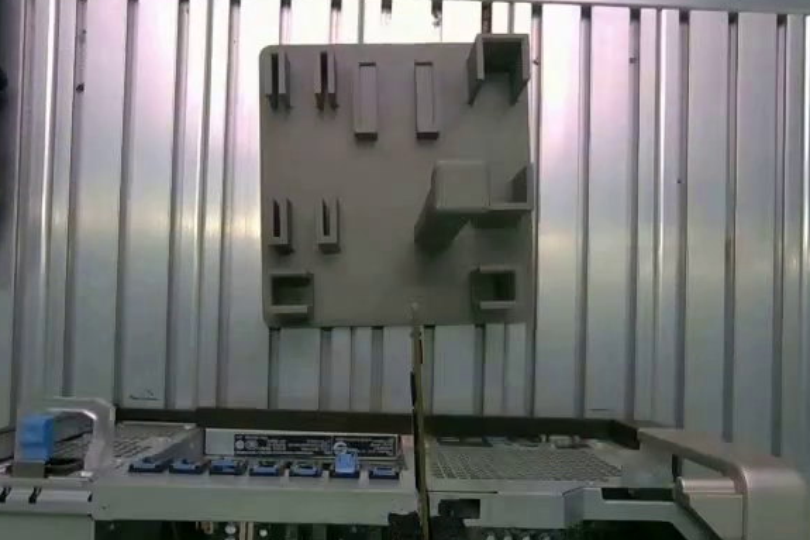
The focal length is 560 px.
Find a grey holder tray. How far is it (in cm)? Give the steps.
Pixel: (399, 188)
Edge pixels: (395, 45), (399, 323)
Size in the image = sqrt((399 - 395)^2 + (323 - 45)^2) = 278 px
Actual size: about 21.4 cm
Depth = focal length * actual size / size in the image = 560 * 21.4 / 278 = 43.1 cm
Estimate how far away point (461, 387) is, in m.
0.432
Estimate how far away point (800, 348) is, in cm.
43.7
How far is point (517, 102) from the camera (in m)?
0.429
